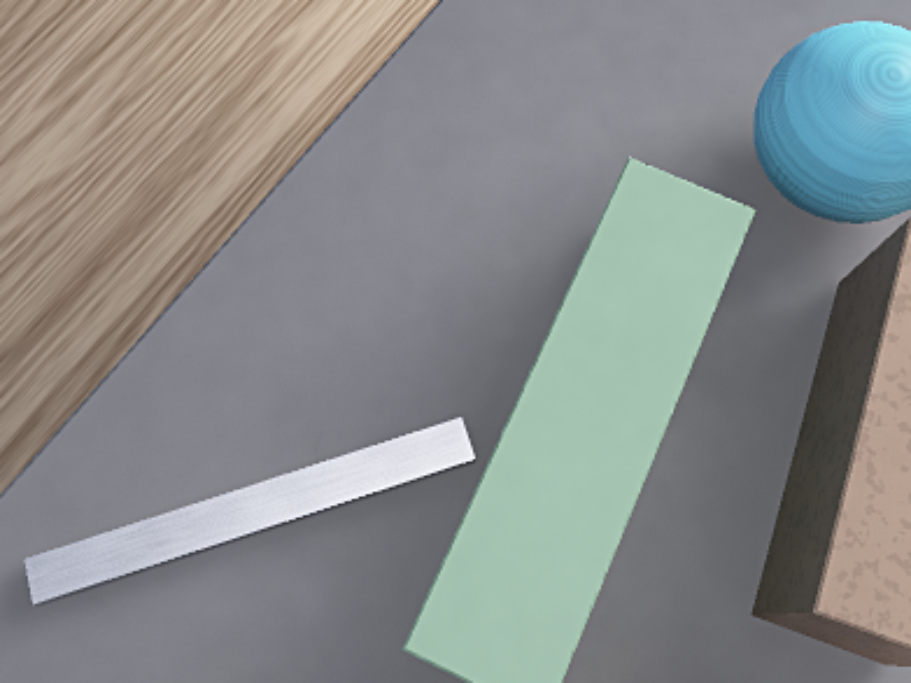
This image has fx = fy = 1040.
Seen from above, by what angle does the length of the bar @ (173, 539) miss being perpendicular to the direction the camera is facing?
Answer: 18 deg.
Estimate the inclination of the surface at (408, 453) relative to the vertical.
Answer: 90 deg.
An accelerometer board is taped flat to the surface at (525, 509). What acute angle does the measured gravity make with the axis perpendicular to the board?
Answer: 0 deg.
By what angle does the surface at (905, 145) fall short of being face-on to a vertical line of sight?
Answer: 39 deg.
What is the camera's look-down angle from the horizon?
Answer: 75 deg.
